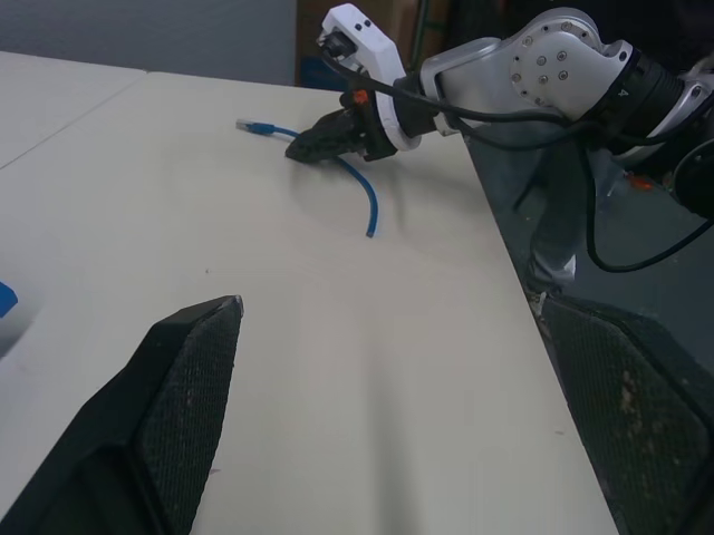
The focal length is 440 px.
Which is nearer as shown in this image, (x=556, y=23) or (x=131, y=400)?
(x=131, y=400)

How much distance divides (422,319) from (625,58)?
202mm

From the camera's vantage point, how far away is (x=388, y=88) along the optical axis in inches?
12.16

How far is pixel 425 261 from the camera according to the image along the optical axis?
0.301 metres

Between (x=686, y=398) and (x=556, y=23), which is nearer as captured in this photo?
(x=686, y=398)

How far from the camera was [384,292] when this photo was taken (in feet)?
0.890

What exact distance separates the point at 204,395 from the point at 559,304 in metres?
0.078

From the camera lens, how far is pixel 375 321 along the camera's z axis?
250 millimetres

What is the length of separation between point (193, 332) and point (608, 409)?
7.4 cm

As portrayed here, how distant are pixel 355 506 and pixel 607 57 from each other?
0.937ft

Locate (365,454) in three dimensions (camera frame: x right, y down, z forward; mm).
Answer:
(4, 79, 187)

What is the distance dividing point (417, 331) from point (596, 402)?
16.7 cm

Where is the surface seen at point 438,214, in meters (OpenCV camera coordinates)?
(0.065, -0.043, 0.349)

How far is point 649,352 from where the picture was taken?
0.068 meters

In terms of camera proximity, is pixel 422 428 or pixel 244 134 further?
pixel 244 134

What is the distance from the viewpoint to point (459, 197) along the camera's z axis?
0.374 m

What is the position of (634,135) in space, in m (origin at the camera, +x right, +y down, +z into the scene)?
(0.180, -0.087, 0.282)

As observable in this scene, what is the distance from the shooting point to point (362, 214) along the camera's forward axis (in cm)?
33.8

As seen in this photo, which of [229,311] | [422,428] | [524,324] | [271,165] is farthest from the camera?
[271,165]

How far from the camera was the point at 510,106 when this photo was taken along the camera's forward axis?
0.299 meters

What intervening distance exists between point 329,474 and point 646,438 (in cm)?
13.8

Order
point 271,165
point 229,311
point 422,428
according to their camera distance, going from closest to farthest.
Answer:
point 229,311 < point 422,428 < point 271,165

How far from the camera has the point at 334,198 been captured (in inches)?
13.82
